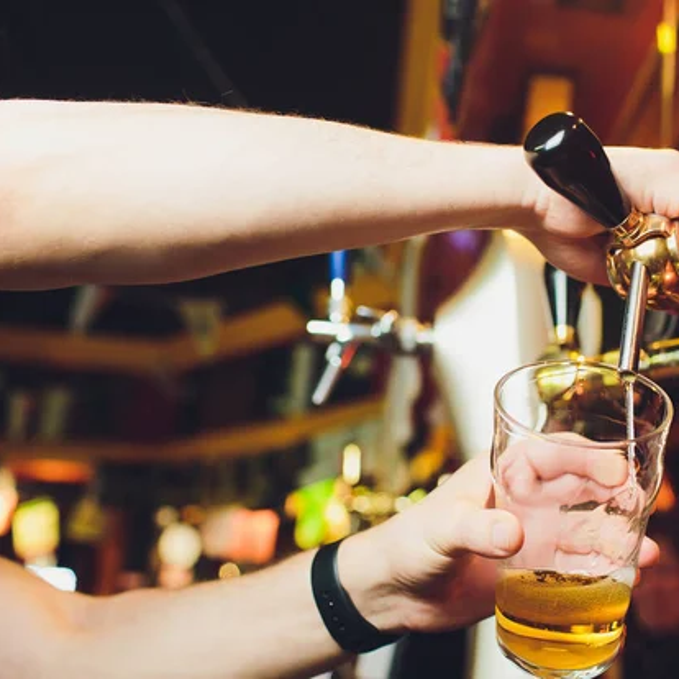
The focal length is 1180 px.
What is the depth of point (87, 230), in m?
0.587
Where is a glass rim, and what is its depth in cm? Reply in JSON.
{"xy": [589, 366], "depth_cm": 56.4}
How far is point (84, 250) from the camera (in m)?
0.589
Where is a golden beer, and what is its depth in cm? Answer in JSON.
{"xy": [560, 620], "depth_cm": 50.8}
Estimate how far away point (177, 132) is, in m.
0.602
